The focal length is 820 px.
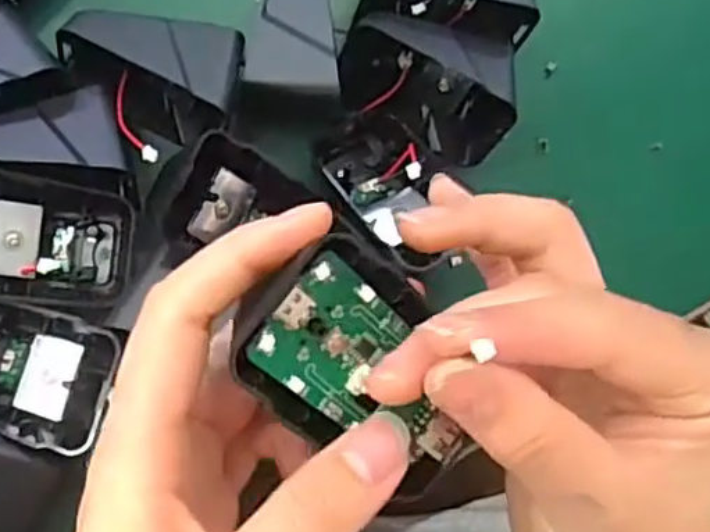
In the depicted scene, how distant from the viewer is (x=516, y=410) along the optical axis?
184mm

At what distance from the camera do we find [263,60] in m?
0.301

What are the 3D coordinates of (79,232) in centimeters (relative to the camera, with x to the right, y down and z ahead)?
(-10.7, -1.3, 30.4)

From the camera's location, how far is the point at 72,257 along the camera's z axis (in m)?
0.304

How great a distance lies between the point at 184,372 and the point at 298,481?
0.037 metres

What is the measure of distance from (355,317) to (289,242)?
0.082 feet

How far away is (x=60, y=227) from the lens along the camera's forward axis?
30.4cm

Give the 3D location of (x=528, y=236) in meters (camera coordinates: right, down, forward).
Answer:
(0.045, -0.008, 0.224)

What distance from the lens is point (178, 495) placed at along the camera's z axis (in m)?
0.196

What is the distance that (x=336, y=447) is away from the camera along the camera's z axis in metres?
0.195

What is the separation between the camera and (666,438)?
203mm

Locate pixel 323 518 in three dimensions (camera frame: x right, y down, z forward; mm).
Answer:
(-8, 56, 182)

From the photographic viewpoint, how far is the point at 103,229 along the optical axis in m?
0.309

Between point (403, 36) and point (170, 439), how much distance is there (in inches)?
7.20

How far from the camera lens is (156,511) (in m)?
0.187
